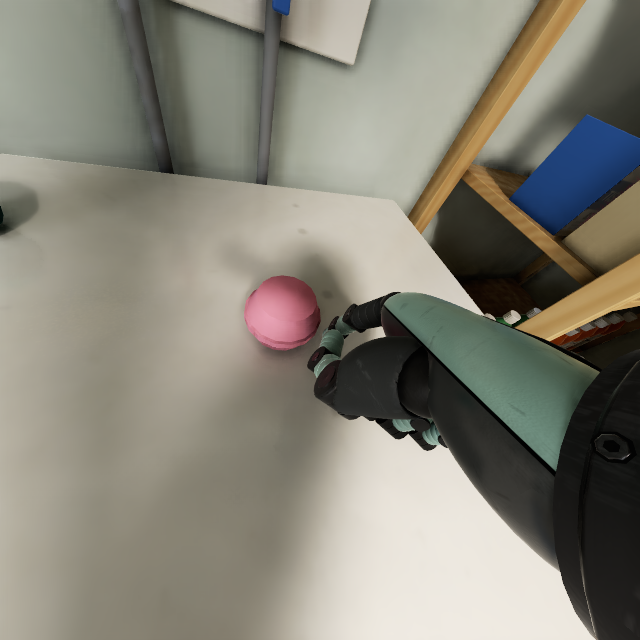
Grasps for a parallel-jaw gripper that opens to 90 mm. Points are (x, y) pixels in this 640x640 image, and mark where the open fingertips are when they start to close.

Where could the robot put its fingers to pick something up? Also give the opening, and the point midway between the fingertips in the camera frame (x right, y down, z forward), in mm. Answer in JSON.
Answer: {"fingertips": [[230, 305], [330, 330]], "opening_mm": 87, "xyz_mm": [-32, -1, 202]}

